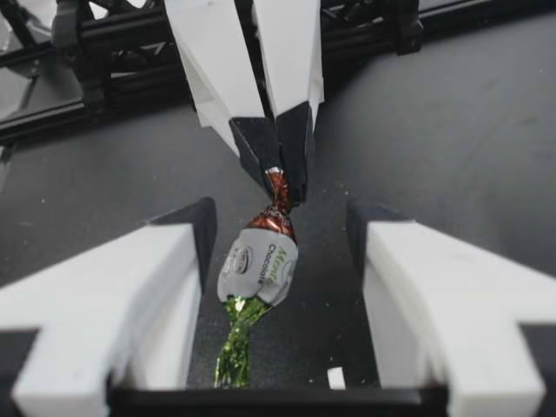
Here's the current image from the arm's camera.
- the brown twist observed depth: 17 cm
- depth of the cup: no cup in this image
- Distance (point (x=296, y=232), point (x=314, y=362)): 11 cm
